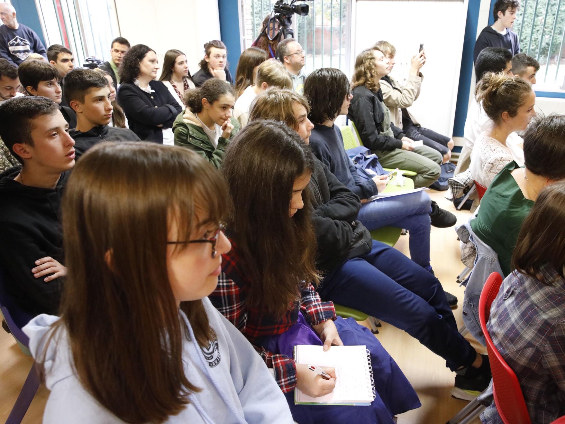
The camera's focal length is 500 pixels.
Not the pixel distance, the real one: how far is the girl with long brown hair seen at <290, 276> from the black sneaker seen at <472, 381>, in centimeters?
Estimated: 81.1 cm.
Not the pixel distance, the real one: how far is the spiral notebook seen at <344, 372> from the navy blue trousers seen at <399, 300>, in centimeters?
Estimated: 39.0 cm.
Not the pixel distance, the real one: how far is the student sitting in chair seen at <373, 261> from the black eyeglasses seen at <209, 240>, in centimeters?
Estimated: 102.7 cm.
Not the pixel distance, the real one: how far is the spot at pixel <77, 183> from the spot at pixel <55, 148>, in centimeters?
Estimated: 98.8 cm.
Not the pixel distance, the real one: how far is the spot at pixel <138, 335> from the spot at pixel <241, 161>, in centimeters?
Estimated: 51.5 cm.
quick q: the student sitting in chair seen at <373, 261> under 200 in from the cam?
yes
